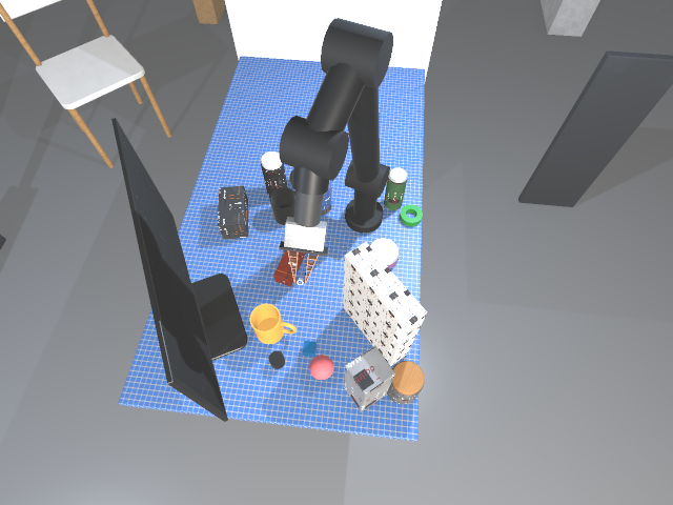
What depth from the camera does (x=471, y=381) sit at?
1882 mm

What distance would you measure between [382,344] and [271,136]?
2.599ft

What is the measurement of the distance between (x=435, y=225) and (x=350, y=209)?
118.5 cm

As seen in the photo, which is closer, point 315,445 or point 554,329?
point 315,445

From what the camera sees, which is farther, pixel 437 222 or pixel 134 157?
pixel 437 222

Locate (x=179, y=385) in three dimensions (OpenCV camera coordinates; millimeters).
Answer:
(-224, 190, 611)

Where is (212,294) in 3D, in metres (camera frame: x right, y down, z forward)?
(-0.320, 0.108, 1.110)

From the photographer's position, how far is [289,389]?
999 millimetres

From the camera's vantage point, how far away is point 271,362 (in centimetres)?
100.2

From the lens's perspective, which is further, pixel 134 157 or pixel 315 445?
pixel 315 445

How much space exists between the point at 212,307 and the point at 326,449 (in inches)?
38.35

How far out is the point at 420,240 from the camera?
1.200 meters

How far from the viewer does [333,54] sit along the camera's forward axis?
2.120 ft

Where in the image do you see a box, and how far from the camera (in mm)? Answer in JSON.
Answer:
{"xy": [368, 378], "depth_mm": 815}

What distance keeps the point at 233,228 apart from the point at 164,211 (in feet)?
0.647

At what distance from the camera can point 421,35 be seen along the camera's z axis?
145.1cm

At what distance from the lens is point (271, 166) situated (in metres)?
1.139

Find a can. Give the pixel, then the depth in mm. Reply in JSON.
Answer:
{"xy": [386, 250], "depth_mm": 1143}

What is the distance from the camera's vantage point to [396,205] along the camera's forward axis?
1.227 m
